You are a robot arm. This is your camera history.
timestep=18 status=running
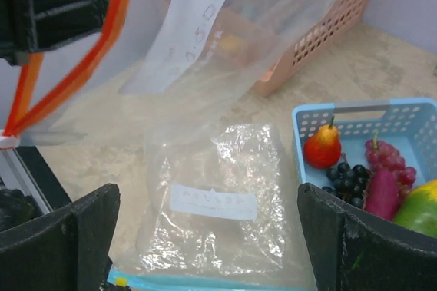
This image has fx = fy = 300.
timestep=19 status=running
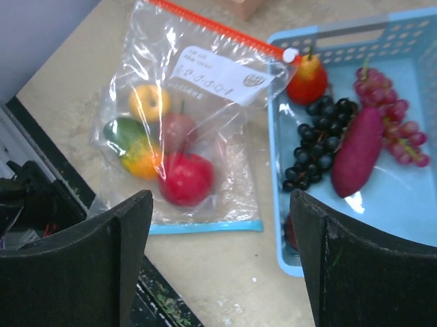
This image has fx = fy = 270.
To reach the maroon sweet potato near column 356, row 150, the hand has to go right.
